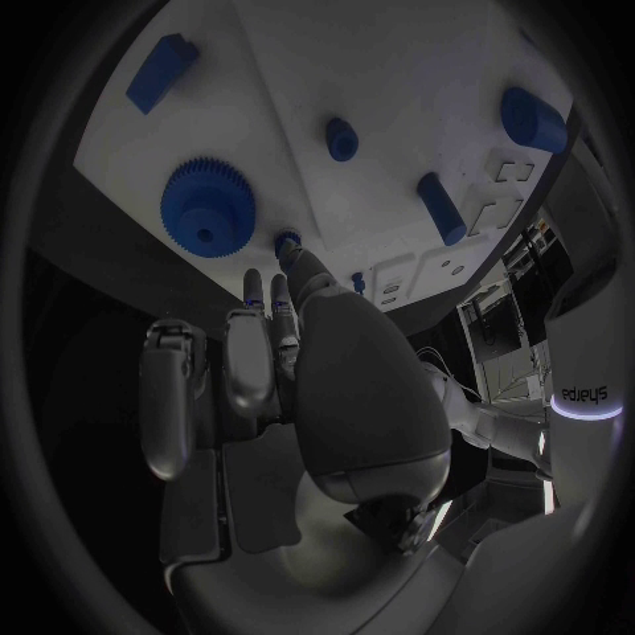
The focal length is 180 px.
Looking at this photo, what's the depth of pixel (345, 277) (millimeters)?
203 mm.
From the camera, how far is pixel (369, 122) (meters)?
0.063 m.
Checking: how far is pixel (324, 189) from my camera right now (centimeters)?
9.4 cm.
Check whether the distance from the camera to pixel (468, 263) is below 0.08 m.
No.
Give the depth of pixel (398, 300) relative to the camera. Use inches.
11.7 in.
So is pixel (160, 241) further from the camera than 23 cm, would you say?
No.
